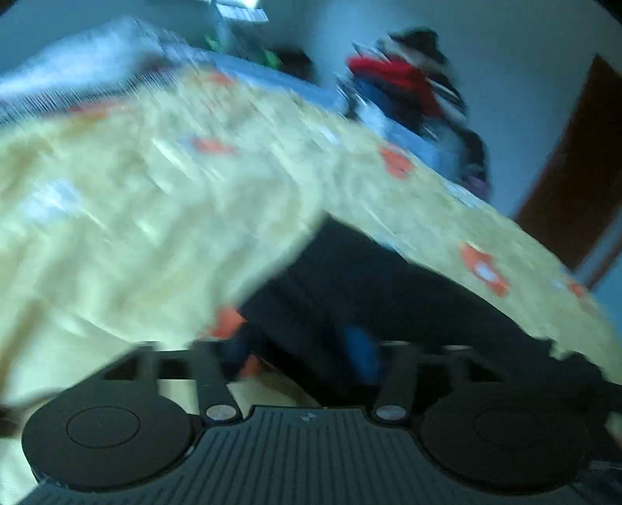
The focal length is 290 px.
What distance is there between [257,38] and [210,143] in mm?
1980

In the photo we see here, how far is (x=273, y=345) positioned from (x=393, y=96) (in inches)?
68.21

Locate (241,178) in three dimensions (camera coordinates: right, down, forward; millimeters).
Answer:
(-78, -94, 313)

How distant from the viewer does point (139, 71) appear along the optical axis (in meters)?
0.599

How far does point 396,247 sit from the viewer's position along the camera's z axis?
0.322 metres

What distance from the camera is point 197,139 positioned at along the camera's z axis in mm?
353

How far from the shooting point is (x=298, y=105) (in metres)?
0.635

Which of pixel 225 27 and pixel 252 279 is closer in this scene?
pixel 252 279

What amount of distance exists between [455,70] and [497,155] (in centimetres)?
76.0

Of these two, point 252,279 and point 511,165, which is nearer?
point 252,279

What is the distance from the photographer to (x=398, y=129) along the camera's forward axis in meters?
0.944

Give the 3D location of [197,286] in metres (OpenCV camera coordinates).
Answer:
(-0.080, 0.018, 0.194)

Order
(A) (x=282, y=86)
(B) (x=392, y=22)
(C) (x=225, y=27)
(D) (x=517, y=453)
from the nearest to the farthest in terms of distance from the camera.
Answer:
(D) (x=517, y=453), (A) (x=282, y=86), (C) (x=225, y=27), (B) (x=392, y=22)

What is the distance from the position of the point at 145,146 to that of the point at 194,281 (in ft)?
0.741

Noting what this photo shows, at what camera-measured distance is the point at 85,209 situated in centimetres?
20.0

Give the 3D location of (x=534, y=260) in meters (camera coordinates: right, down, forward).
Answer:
(0.494, 0.000, 0.494)

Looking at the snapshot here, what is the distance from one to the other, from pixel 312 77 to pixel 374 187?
7.929ft

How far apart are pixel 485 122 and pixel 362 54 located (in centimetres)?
108.3

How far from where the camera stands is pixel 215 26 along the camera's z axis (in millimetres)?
1474

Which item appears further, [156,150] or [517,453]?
[156,150]

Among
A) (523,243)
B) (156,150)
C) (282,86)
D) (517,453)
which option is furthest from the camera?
(282,86)

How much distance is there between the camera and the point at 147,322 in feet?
0.534

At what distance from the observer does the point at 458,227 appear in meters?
0.446
